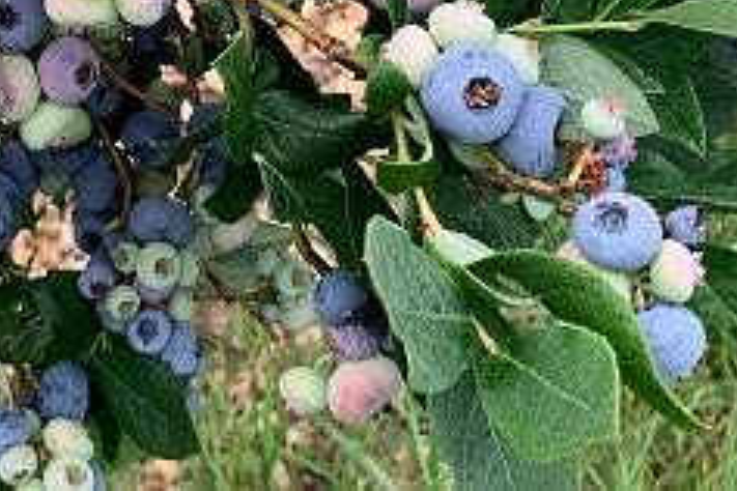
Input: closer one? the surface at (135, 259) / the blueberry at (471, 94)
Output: It's the blueberry at (471, 94).
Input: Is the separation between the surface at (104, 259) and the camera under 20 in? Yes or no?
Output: No
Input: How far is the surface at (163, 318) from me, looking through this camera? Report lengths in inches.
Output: The surface at (163, 318) sits about 29.1 in away.
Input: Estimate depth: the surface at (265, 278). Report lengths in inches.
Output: It's roughly 29.2 in from the lens.
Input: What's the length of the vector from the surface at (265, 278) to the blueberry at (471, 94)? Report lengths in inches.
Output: Straight line: 8.4 in.
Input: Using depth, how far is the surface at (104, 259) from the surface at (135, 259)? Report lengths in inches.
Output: Roughly 0.7 in in a straight line.
